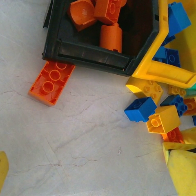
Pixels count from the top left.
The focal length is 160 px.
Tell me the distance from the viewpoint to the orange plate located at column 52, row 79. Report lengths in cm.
18.0 centimeters.
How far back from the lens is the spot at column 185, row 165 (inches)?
3.2 inches.
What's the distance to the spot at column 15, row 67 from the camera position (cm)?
18.2 centimeters.
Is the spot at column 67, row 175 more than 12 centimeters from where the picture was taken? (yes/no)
Yes.
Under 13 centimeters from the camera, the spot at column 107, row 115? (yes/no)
No.
